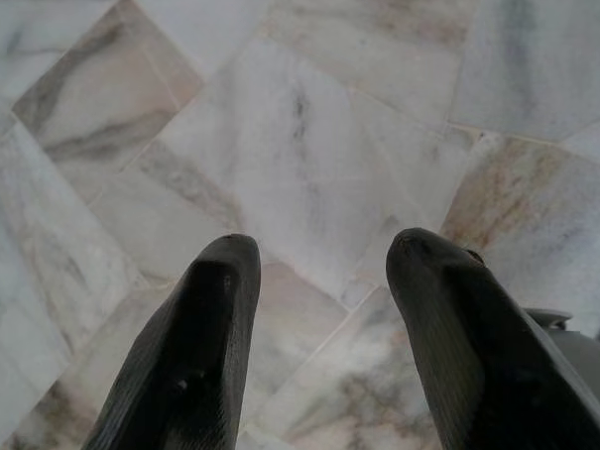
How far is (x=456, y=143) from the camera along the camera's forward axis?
0.669m

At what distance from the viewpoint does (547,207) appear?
650 mm

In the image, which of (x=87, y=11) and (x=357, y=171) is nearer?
(x=357, y=171)

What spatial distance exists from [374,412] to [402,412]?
4.7 cm

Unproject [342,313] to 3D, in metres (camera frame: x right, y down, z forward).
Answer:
(0.073, 0.153, 0.696)

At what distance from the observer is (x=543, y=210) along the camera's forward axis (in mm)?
651

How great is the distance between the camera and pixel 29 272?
810 mm

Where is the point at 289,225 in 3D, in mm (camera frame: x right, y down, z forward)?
(-19, 1, 709)

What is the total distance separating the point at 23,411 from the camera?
828 mm

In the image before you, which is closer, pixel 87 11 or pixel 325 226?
pixel 325 226

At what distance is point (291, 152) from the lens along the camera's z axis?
709 mm

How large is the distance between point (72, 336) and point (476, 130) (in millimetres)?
844

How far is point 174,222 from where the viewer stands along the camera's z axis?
2.451 feet

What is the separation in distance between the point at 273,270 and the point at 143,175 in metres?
0.307

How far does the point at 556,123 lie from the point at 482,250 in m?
0.239

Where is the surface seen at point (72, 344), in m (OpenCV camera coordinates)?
(-0.451, 0.237, 0.796)

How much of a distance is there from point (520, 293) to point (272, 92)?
0.540 metres

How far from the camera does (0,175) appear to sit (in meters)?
0.824

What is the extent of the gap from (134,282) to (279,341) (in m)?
0.299

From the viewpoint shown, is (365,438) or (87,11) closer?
(365,438)

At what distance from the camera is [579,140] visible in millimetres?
646
